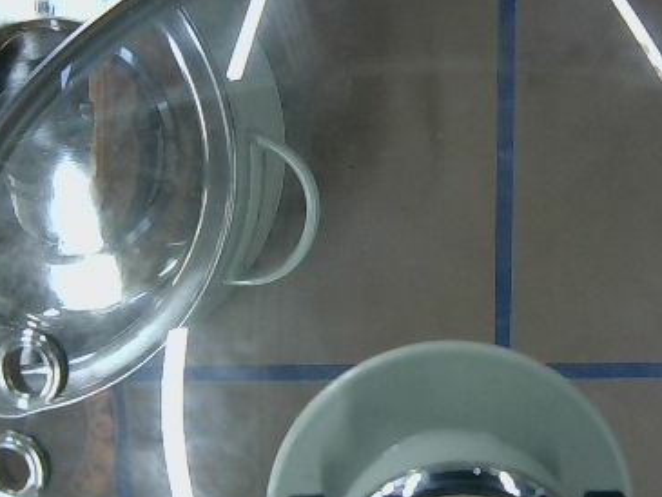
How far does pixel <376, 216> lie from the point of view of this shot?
Maybe 18.7 inches.
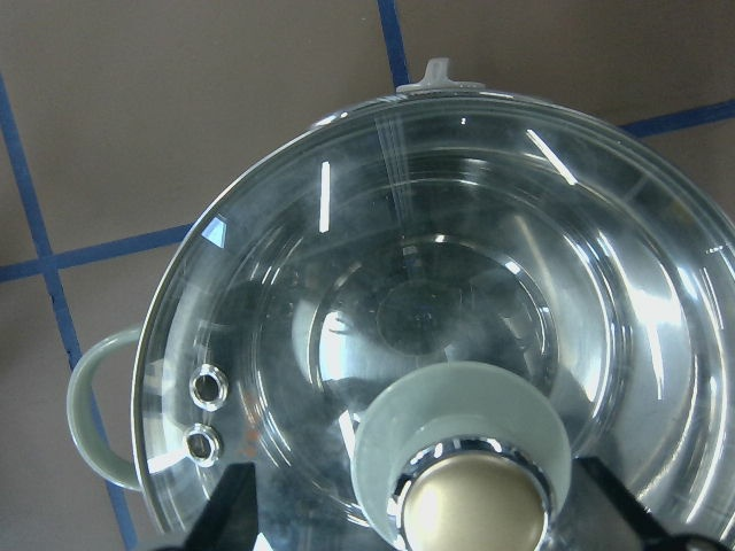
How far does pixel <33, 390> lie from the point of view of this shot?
Maybe 13.6 inches.
